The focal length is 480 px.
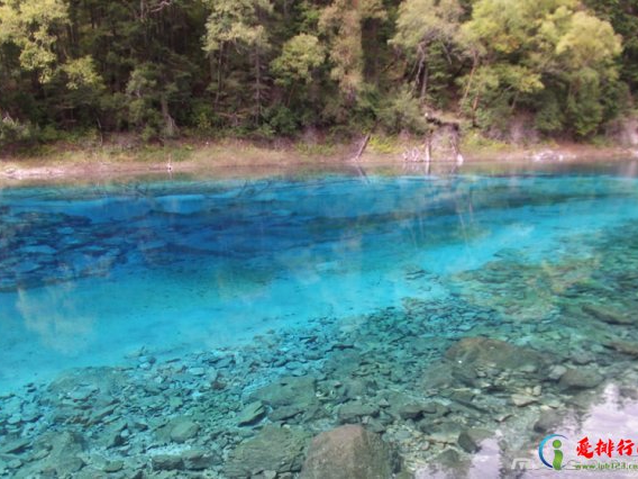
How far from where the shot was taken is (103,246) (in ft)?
39.4

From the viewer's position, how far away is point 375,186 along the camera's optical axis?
21.0 meters

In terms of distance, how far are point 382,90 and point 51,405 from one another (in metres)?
29.8

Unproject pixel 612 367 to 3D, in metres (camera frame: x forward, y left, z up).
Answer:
(6.01, -3.61, -1.57)

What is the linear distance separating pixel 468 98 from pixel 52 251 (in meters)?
27.6

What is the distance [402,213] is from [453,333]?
8974mm

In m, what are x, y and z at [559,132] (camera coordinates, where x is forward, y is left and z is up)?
(34.28, -16.94, 7.55)

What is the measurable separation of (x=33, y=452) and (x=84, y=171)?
2347 cm

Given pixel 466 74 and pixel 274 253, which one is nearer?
pixel 274 253

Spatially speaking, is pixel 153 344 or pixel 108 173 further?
pixel 108 173

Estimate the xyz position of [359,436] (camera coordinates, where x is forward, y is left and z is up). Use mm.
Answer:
(4444, -376, -1815)

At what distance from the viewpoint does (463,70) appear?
3312cm

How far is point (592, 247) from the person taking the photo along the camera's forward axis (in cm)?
1151

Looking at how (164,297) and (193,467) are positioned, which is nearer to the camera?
(193,467)

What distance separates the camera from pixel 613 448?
181 inches

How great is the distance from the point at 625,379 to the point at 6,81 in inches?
1086

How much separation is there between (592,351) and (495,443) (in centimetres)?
265

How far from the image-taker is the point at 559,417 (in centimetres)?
500

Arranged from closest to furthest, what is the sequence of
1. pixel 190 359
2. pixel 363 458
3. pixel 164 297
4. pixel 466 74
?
pixel 363 458
pixel 190 359
pixel 164 297
pixel 466 74

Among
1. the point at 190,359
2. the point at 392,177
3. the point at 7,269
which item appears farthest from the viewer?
the point at 392,177

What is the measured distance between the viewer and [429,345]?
6745mm

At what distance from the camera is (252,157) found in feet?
93.5

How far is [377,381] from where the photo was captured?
5.82m
